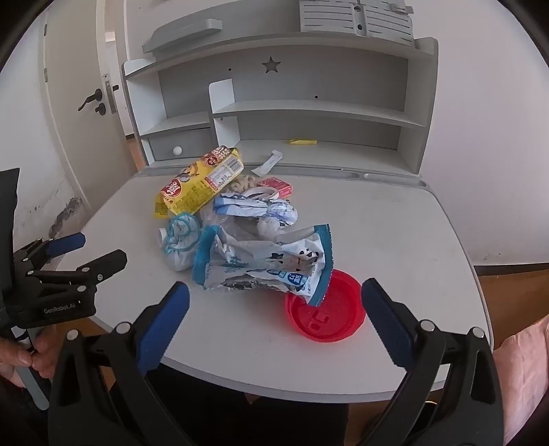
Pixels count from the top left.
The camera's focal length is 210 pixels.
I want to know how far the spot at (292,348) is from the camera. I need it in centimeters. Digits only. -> 18.2
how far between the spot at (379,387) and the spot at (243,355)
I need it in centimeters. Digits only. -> 13.9
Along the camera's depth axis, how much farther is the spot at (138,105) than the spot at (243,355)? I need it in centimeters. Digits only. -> 25.0
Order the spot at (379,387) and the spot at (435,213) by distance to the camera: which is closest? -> spot at (379,387)
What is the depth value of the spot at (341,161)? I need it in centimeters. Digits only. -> 45.6
